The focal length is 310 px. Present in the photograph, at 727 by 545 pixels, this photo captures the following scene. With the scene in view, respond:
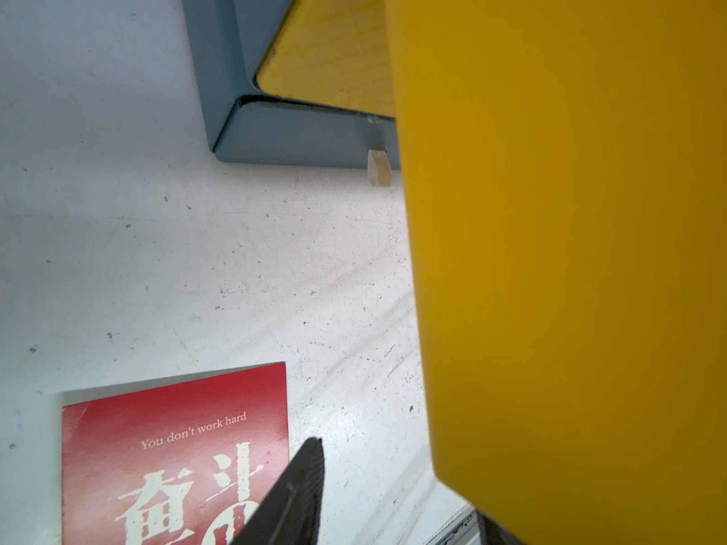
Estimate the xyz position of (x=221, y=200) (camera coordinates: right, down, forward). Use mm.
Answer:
(-81, -39, 185)

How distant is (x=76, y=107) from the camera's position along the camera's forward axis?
6.00 inches

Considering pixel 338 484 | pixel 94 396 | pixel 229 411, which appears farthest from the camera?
pixel 338 484

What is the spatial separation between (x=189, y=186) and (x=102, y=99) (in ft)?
0.157

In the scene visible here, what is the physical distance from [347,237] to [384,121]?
90 millimetres

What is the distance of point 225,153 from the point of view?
0.561 ft

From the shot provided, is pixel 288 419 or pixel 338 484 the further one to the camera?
pixel 338 484

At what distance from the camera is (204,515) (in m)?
0.174

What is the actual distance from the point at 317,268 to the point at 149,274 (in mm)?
93

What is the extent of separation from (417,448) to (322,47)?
0.917 ft

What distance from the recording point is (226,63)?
0.417 feet

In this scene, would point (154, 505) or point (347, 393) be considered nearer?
point (154, 505)

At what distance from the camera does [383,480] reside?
0.246 metres

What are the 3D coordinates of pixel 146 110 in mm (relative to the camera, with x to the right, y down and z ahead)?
(-109, -77, 167)

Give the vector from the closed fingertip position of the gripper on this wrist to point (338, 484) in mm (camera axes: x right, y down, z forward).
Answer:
(-26, 92, 128)

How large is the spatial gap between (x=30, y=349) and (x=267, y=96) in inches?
5.55

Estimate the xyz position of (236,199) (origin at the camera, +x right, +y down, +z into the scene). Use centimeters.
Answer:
(-7.4, -4.1, 18.9)

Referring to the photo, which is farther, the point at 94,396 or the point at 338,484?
the point at 338,484

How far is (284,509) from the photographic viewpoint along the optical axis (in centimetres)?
6.7

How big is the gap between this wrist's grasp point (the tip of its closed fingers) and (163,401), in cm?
13.1

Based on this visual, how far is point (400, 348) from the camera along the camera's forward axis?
26.0 cm

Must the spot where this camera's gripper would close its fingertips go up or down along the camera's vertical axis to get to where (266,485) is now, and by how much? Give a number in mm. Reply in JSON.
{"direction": "down", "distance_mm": 72}

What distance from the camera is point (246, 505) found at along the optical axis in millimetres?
186

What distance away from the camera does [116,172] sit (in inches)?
6.28

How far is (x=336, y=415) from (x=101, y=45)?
0.764ft

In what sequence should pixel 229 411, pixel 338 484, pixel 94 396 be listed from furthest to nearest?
pixel 338 484, pixel 229 411, pixel 94 396

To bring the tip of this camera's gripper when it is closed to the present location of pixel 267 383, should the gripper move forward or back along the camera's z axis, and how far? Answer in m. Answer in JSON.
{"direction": "forward", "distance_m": 0.101}
